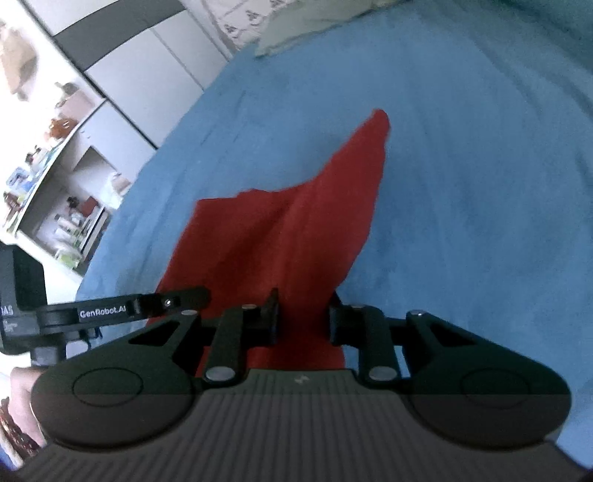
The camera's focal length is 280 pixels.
What is the depth value of the point at <459, 82>? Roughly is fine.
0.33 meters

What is the depth value of the point at <267, 60>? Roughly is fine.
0.92 meters

What is the depth value of the point at <236, 366>? Roughly is fine.
0.06 meters

What is the depth value of the point at <334, 460>? Roughly is fine.
0.03 meters

What is the depth value of the point at <439, 56>? Roughly is fine.
0.40 meters

